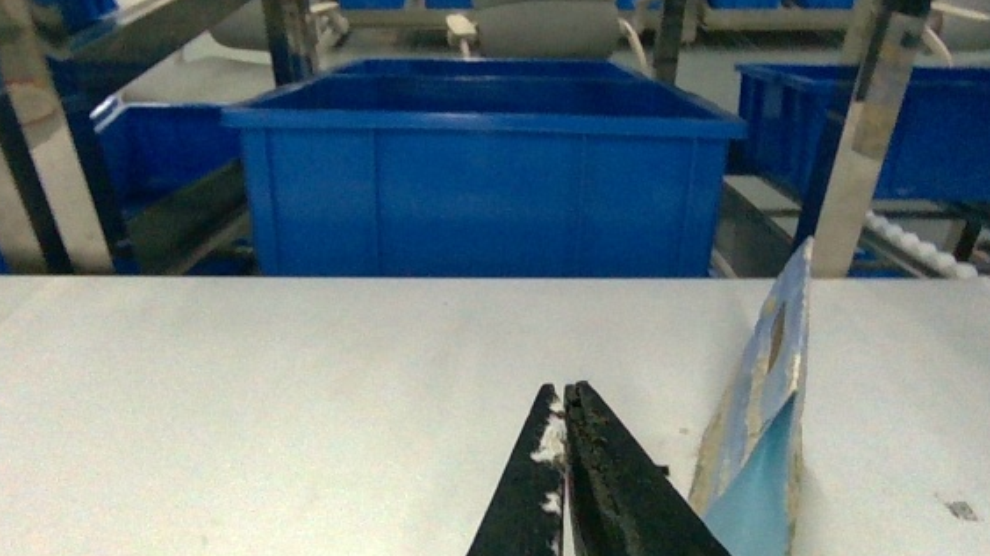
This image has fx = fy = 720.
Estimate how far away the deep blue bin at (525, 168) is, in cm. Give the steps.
True size ≈ 44.0 cm
Edge pixels: (246, 168), (724, 168)
Size in the image = 724 − 246 = 478 px
Distance from the camera = focal length × true size / size in the image = 720 × 44.0 / 478 = 66.3 cm
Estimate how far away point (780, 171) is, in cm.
108.1
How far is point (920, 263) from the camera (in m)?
0.823
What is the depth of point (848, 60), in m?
0.563
